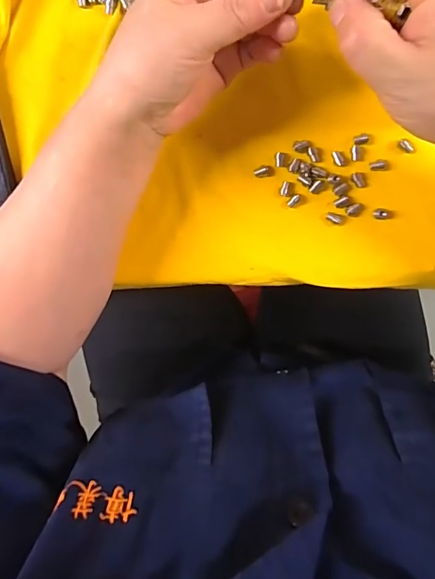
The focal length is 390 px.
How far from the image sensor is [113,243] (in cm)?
24.7

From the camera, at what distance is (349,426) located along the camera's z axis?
0.257 m

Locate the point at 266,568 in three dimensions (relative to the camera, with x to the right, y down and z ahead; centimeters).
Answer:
(2.1, 10.5, 18.6)

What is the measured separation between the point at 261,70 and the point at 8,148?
19.0 centimetres

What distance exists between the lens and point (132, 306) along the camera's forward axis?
45.6 centimetres

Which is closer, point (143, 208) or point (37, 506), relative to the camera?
point (37, 506)

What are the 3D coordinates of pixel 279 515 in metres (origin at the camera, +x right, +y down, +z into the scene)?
(0.032, 0.104, 0.224)

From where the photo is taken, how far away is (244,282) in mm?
284

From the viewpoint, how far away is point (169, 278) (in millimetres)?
288

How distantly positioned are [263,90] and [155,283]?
6.16 inches

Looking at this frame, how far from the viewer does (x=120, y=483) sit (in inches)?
8.63

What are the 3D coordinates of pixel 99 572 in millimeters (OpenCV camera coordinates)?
(-45, 105, 188)

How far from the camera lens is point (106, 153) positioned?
20.0 cm

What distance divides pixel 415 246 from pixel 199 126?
170mm

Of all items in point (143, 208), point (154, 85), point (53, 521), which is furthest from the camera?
point (143, 208)

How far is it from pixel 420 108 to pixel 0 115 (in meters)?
0.273

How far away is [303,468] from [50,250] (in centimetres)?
18.6

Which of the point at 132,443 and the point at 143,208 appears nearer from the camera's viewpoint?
the point at 132,443

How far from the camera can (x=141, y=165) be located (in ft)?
0.726

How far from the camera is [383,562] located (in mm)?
193

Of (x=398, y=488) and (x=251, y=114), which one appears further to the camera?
(x=251, y=114)

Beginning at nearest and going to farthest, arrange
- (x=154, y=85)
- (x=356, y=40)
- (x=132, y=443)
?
(x=356, y=40) < (x=154, y=85) < (x=132, y=443)

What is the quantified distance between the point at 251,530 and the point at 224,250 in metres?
0.153
